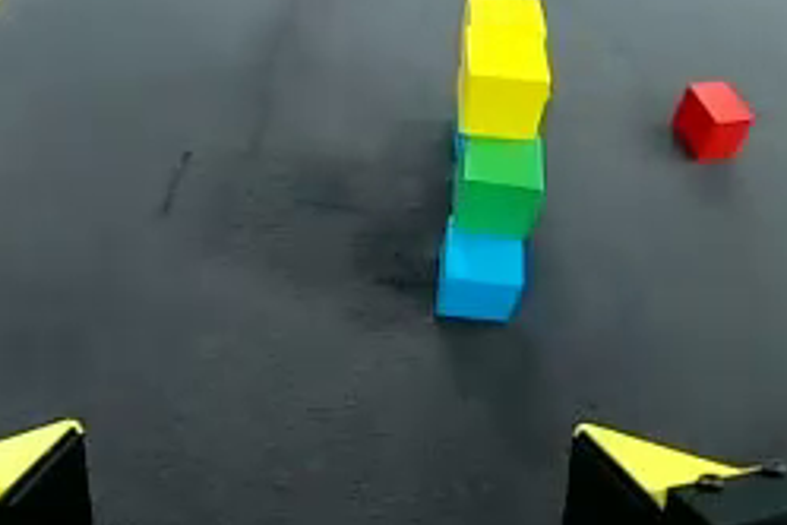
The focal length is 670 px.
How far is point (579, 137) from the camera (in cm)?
33.4
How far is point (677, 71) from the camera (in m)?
0.371
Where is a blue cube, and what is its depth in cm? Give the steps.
Location: (478, 264)
Edges: (439, 269), (521, 278)
Size in the image = sqrt((521 - 439)^2 + (278 - 269)^2) = 82 px
Physical size ≈ 3.2 cm
Depth = focal length * physical size / size in the image = 670 * 3.2 / 82 = 26.1 cm
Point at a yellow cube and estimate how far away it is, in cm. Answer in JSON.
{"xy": [507, 80], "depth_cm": 23.1}
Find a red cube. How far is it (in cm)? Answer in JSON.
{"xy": [712, 121], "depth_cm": 30.1}
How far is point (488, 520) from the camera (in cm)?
21.3
